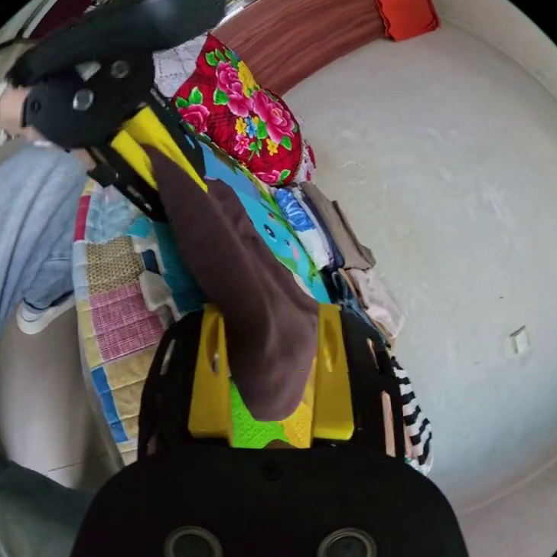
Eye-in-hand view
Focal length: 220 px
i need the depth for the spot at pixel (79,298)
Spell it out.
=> Six inches
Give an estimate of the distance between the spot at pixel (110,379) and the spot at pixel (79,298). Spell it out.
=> Four inches
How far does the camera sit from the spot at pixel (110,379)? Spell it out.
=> Six inches
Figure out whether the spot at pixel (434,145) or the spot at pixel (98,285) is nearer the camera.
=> The spot at pixel (98,285)
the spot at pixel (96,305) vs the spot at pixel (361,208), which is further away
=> The spot at pixel (361,208)
